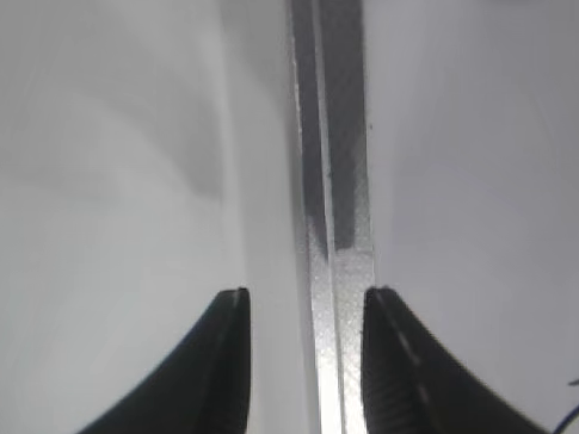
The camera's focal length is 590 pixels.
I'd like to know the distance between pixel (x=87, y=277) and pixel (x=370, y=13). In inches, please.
My estimate is 4.4 inches.
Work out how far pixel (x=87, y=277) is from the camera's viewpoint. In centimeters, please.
17.8 centimeters, roughly.
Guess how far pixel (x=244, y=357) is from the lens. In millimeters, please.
106 millimeters.
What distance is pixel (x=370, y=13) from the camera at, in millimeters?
About 154 millimeters.
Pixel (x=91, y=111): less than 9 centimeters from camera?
no
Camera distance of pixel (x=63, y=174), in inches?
Roughly 6.6 inches from the viewpoint.
